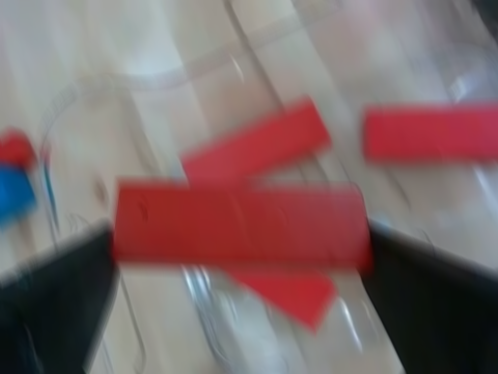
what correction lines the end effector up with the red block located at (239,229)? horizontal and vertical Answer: left 0.3 cm, up 1.0 cm
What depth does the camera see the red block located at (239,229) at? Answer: 9.5 cm
